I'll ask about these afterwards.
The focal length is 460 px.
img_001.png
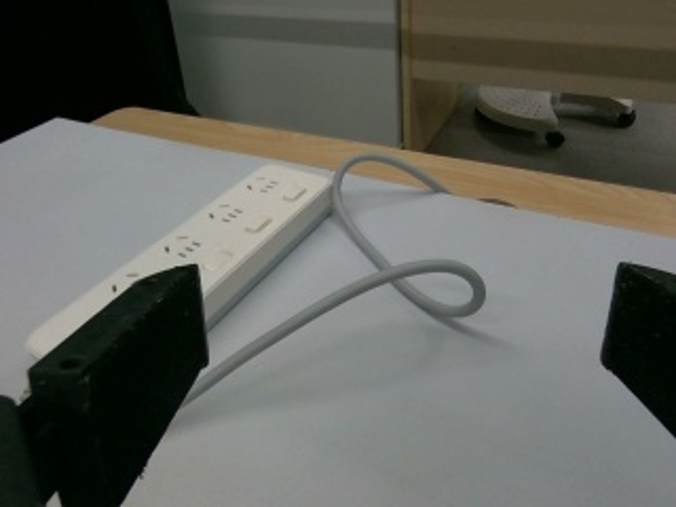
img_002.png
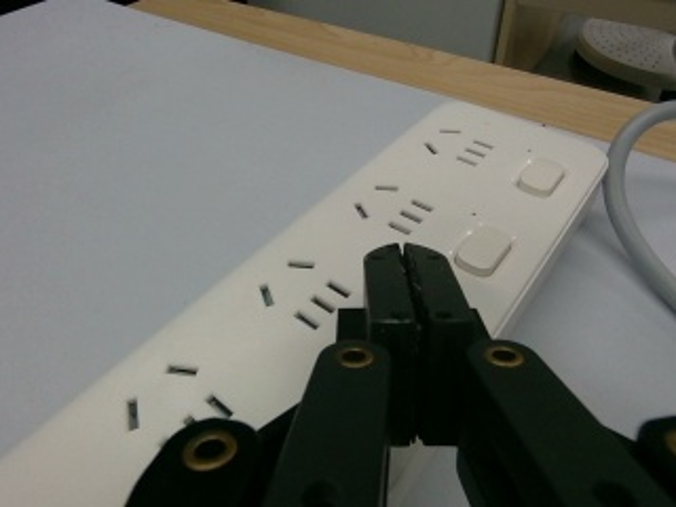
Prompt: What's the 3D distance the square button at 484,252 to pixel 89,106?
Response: The distance is about 24.0 cm.

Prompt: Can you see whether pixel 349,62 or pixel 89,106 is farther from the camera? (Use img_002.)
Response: I'd go with pixel 349,62.

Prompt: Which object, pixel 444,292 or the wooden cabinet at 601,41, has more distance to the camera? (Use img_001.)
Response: Looks like the wooden cabinet at 601,41.

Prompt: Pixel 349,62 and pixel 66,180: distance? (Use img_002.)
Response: That's roughly 20.2 cm.

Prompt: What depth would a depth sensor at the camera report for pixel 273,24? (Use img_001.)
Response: About 148.4 cm.

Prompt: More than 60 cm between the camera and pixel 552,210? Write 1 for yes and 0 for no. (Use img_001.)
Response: 0

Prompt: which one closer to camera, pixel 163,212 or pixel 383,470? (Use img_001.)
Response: That would be pixel 383,470.

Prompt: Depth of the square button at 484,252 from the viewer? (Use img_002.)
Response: It's 12.7 cm away.

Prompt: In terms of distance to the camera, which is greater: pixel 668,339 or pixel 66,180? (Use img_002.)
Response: Pixel 66,180, it's more distant.

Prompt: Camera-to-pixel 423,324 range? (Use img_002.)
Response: 7.5 cm or so.

